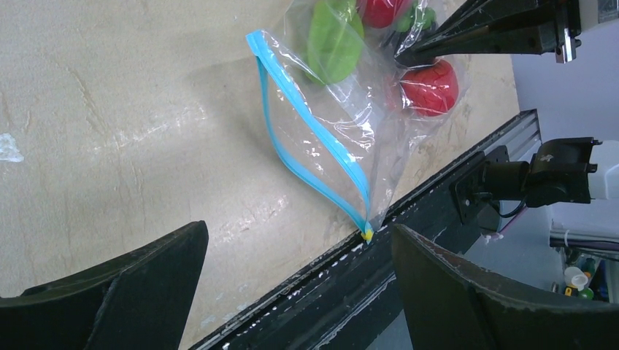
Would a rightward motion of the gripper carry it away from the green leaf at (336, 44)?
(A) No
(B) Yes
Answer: A
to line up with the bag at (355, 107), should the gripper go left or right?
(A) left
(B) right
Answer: B
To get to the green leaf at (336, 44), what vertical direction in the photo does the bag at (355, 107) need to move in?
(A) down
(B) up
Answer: B
